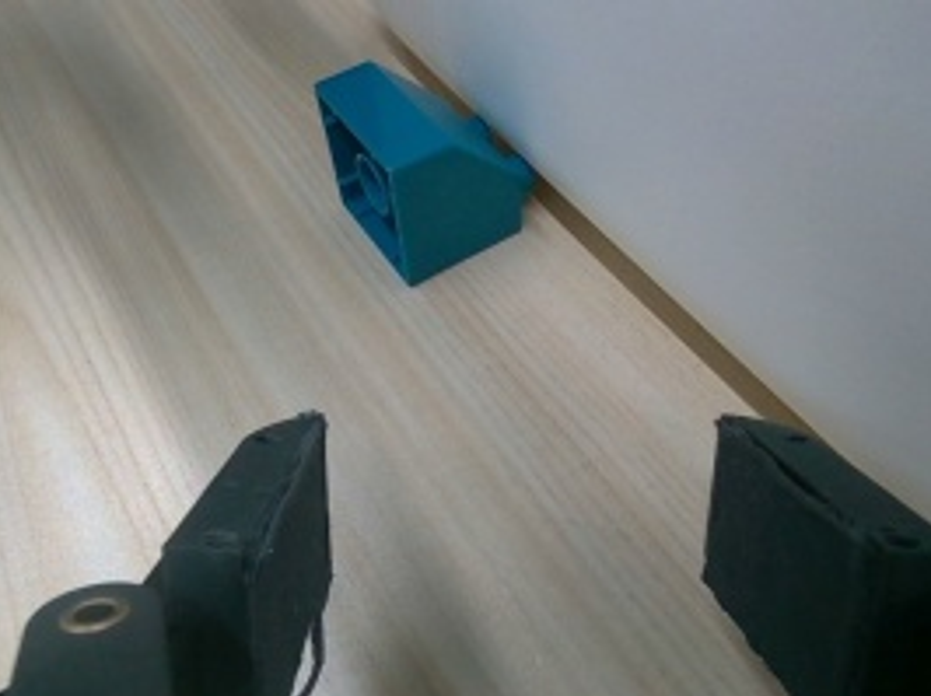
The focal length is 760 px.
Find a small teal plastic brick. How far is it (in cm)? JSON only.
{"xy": [432, 183], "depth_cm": 14.4}
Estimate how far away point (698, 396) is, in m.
0.144
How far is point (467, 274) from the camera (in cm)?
16.3
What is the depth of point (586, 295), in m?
0.158
